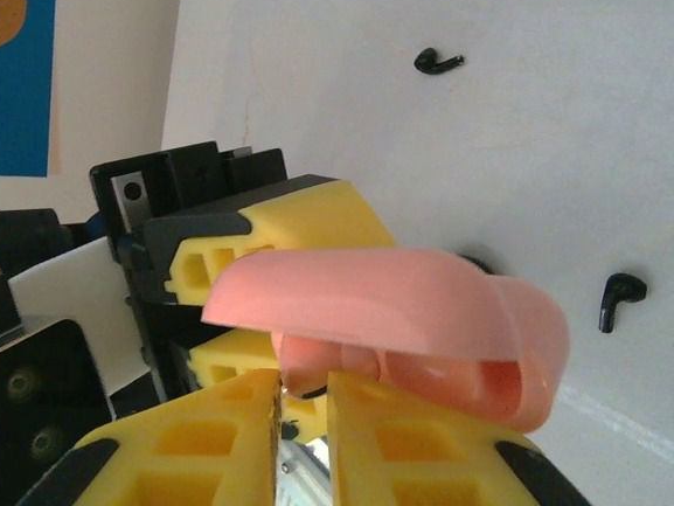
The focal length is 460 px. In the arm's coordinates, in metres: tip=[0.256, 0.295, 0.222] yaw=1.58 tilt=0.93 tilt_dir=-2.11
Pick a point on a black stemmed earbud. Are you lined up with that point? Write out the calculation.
Black stemmed earbud: pixel (429, 63)
Where the gripper would land if lowered straight down: (304, 390)
Error right in the image: about -0.104 m (measured parallel to the ground, though from here the point appears right of the landing spot)
Error up in the image: about 0.134 m
Image right, in the arm's axes = (cos(yaw), sin(yaw)) = (cos(1.58), sin(1.58)) = (-0.009, 1.000)
Image up, in the arm's axes = (-sin(yaw), cos(yaw)) = (-1.000, -0.009)
Move = error right * image right + error up * image up = -0.104 * (-0.009, 1.000) + 0.134 * (-1.000, -0.009) = (-0.133, -0.105) m
New position = tip + move = (0.256, 0.295) + (-0.133, -0.105) = (0.123, 0.190) m
Distance to move = sqrt((-0.133)^2 + (-0.105)^2) = 0.169 m
Lined up (within 0.02 m)? 0.169 >= 0.02, so no
